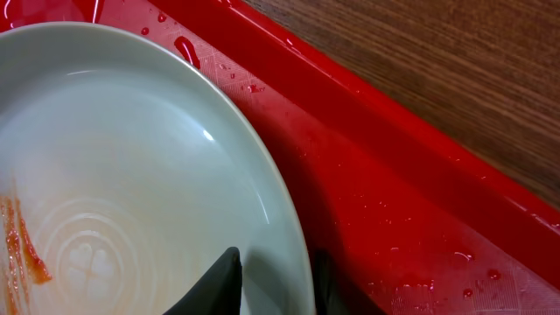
To aim the arm at the wet tray at [376, 185], jog it 3.3 centimeters to the right and 2.3 centimeters up.
Along the gripper's pointing direction, the wet tray at [376, 185] lies ahead of the fingertips by 1.1 centimeters.
